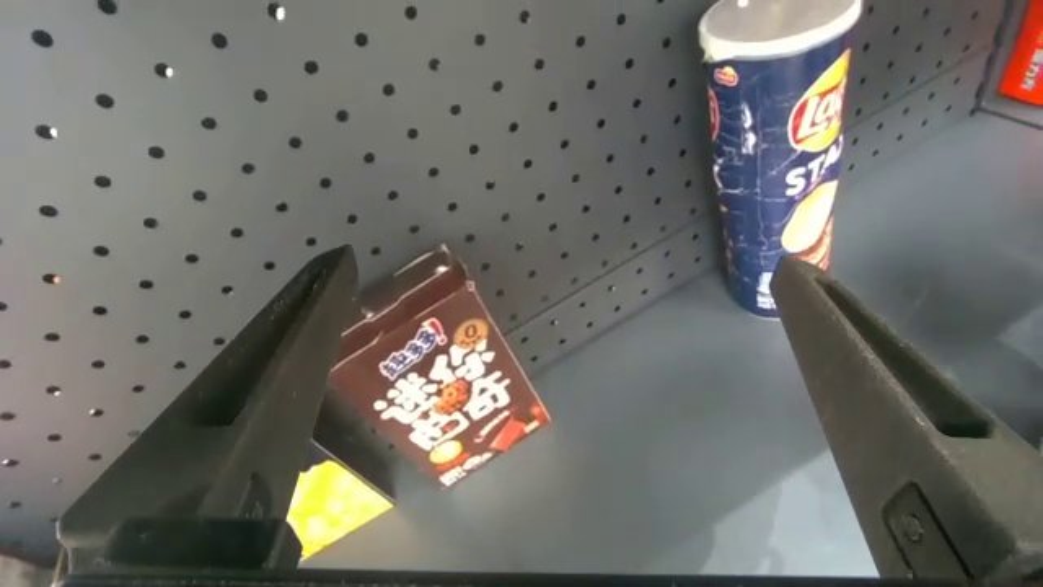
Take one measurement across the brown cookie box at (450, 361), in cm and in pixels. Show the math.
Actual span ≈ 9.0 cm
Edges: (362, 414), (499, 332)
Span in the image = √((499 − 362)² + (414 − 332)²) = 160 px
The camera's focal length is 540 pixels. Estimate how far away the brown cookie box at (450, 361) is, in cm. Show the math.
Distance = focal length × actual span ÷ span in the image = 540 × 9.0 ÷ 160 = 30.4 cm
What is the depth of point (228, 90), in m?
0.23
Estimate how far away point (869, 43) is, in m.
0.38
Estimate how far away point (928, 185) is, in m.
0.42
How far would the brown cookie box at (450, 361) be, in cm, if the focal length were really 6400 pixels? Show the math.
Distance = focal length × actual span ÷ span in the image = 6400 × 9.0 ÷ 160 = 360.0 cm
